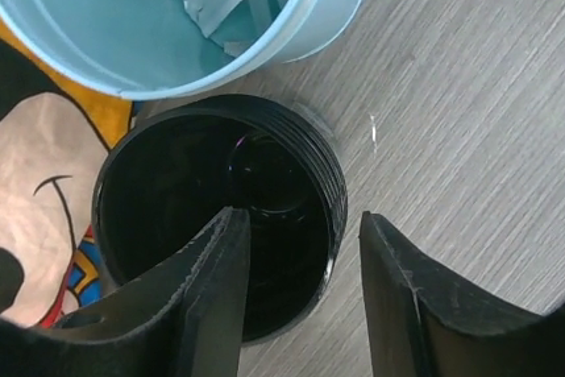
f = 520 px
Is it true that the blue cup at (107, 19) is anywhere but the right half of the image? yes
Tallying items from right to left across the image, does the black cup at (210, 154) get tallied before the blue cup at (107, 19)? yes
If the robot must leave behind whichever item appears nearer the top of the photo, which of the black cup at (210, 154) or the blue cup at (107, 19) does it take? the black cup
